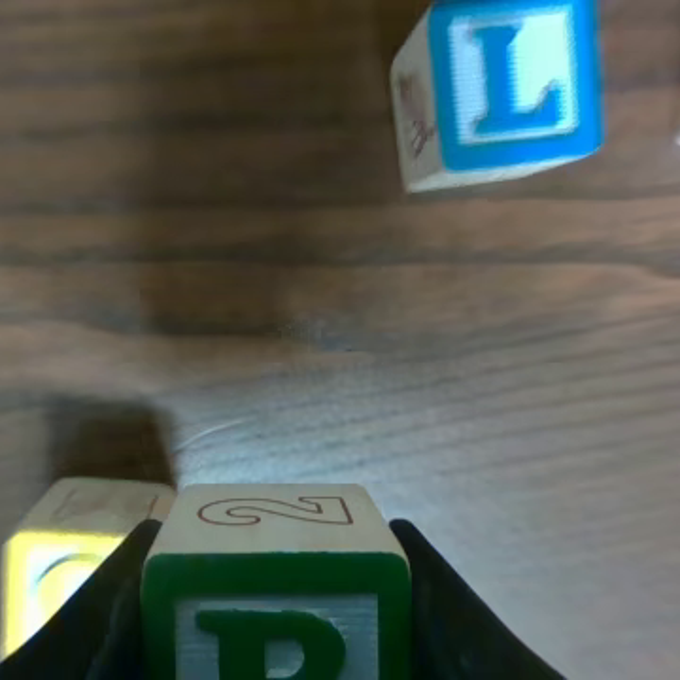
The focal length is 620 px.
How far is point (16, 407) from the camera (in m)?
0.144
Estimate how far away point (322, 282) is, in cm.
14.2
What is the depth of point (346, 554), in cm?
7.3
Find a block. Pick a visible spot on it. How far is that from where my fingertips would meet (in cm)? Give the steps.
Where the fingertips would meet: at (259, 557), depth ≈ 9.5 cm
Block: at (274, 594), depth ≈ 7.2 cm
Ahead = object depth - fingertip depth = 7.2 - 9.5 = -2.3 cm
Right of the fingertips ≈ 0.2 cm
Down from the fingertips ≈ -0.4 cm
Distance = √(ahead² + right² + down²) = √((-2.3)² + 0.2² + (-0.4)²) = 2.3 cm
